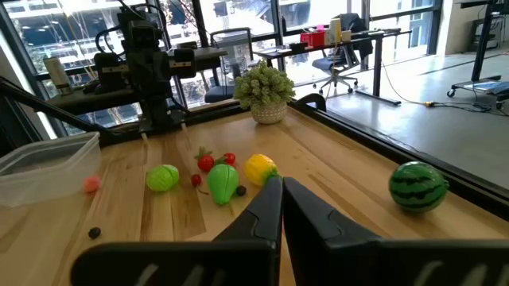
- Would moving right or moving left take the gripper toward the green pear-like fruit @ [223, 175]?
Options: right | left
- left
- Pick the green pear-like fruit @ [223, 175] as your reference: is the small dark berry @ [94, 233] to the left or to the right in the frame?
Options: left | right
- left
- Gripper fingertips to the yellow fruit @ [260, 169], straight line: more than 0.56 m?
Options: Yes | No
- No
